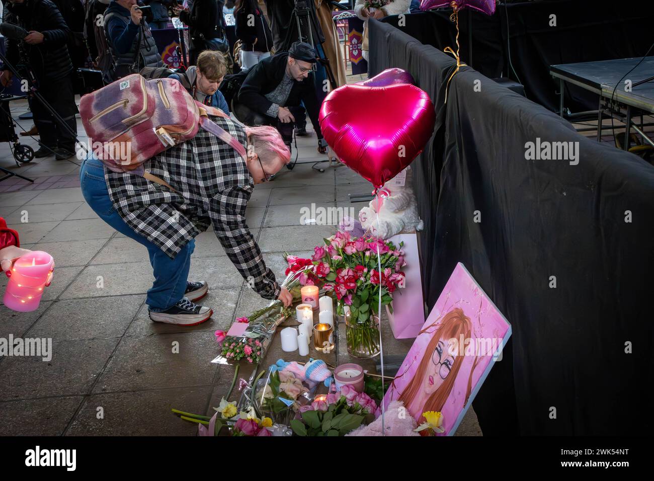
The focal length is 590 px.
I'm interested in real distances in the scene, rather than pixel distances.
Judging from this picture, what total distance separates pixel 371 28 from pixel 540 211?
18.3 feet

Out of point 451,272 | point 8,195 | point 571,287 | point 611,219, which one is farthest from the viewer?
point 8,195

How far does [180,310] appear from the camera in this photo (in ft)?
12.4

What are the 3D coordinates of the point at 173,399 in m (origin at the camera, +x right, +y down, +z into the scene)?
(-0.79, 0.82, 3.07)

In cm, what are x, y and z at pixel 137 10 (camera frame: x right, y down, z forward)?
(-196, -237, 612)

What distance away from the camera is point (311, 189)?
20.6ft

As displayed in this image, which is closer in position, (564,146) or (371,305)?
(564,146)

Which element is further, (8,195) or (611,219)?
(8,195)

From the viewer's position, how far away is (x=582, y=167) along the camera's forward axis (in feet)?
4.82

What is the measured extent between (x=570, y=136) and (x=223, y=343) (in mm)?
2365

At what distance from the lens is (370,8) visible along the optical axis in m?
8.29

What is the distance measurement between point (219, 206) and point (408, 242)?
107 cm

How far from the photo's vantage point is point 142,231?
3.28 metres

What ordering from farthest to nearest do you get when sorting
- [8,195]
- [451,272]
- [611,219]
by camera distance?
[8,195]
[451,272]
[611,219]

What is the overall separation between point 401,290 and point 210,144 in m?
1.31

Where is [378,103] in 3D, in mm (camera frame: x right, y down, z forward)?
(250, -664, 2873)

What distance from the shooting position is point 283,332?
134 inches

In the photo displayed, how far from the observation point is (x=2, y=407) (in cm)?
308

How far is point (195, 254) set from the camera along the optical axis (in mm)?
4867

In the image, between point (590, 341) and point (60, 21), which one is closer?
point (590, 341)

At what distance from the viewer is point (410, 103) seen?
9.16 ft

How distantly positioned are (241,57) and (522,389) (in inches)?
324

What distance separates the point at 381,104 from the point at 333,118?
25cm
